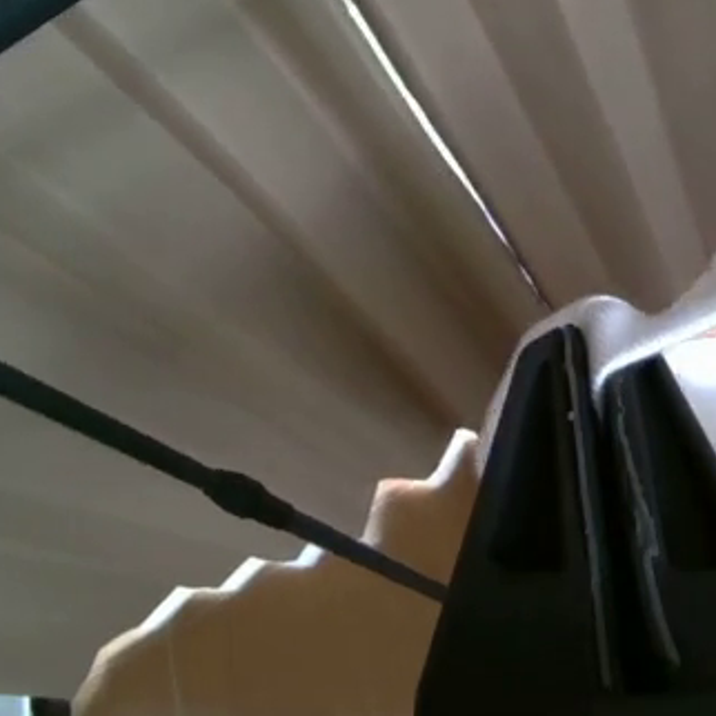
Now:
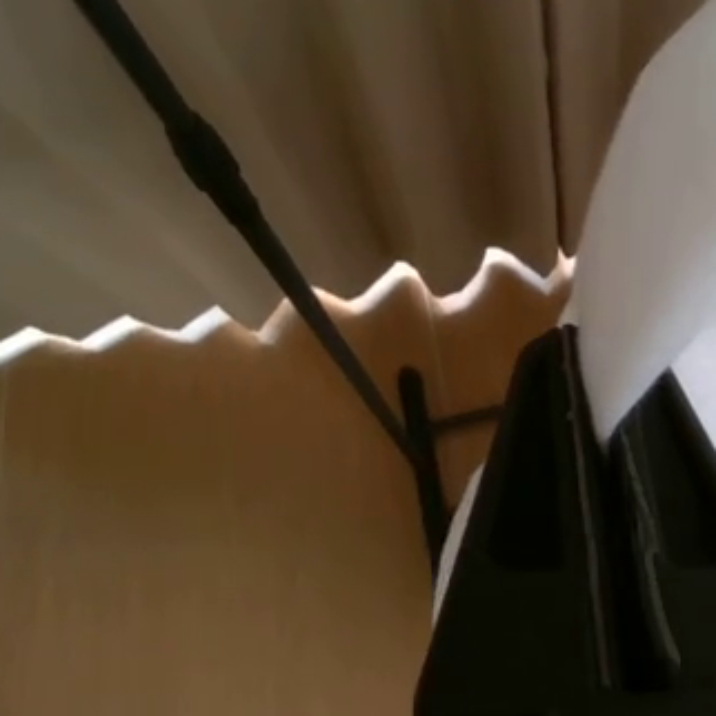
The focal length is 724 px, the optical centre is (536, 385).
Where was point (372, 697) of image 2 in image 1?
out of view
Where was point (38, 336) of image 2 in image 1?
[186, 593]
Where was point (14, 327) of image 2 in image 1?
[165, 592]
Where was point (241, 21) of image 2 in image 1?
[262, 314]
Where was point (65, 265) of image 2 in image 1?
[188, 535]
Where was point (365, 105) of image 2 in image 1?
[382, 335]
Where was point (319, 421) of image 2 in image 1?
[432, 603]
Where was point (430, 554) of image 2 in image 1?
hidden
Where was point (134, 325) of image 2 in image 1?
[259, 564]
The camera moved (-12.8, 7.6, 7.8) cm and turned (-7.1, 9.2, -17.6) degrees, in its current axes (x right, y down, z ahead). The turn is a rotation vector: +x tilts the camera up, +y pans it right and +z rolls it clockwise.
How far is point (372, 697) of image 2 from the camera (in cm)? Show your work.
Match in image 1: out of view, so can't triangulate
Depth by eye ≈ 112.6 cm
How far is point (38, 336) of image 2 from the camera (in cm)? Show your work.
Match in image 1: (186, 593)
Lens distortion: too large to triangulate
Depth by eye ≈ 140.0 cm
